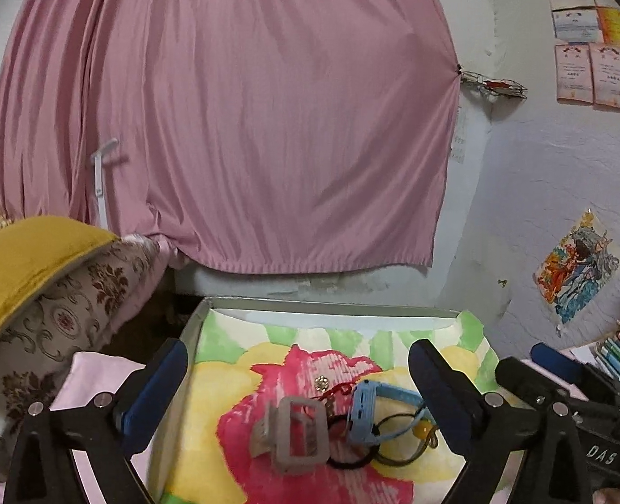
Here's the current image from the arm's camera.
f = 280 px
Input: From the camera, how far is the spot at pixel 421,41? Reply in plain English.
Output: I'd estimate 0.828 meters.
Input: From the camera, how far is the spot at pixel 127,255? Reply in plain English.
Output: I'd estimate 0.687 meters.
Input: From the camera, how far is the spot at pixel 293,54? Reply in plain English.
Output: I'd estimate 0.867 meters.
Input: From the camera, how far is the spot at pixel 414,221? Reply in plain English.
Output: I'd estimate 1.195 meters.
Input: From the camera, how far is the spot at pixel 479,174? Reply in plain English.
Output: I'd estimate 1.150 meters.
Input: From the camera, how far is the spot at pixel 448,184? Reply in plain English.
Output: I'd estimate 1.158 meters.
Input: Range to the spot at pixel 508,144? Reply in plain English.
Output: 0.937 meters or so.
